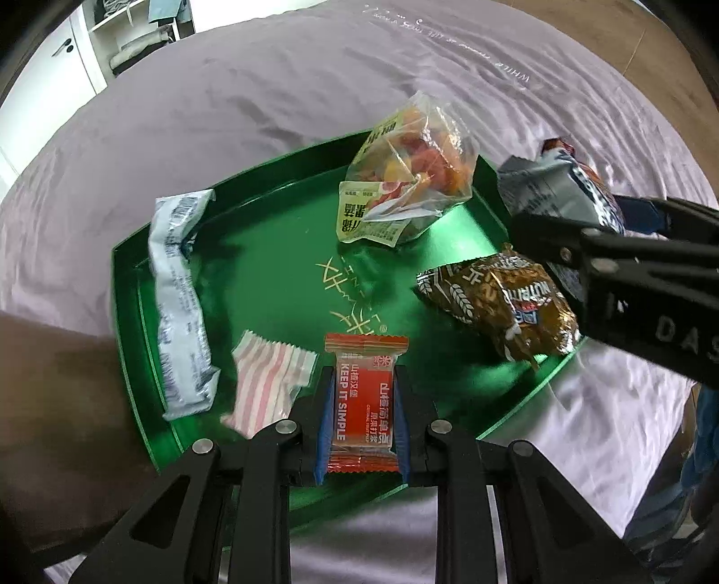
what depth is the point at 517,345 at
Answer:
around 13.3 cm
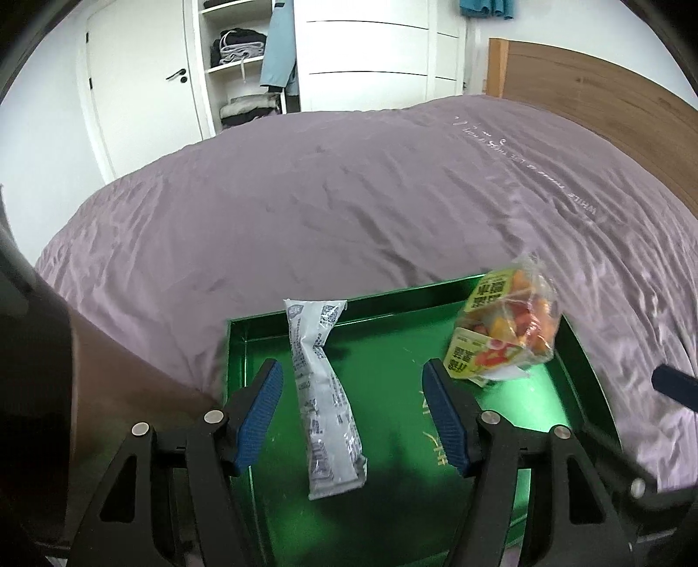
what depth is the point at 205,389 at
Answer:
around 19.5 cm
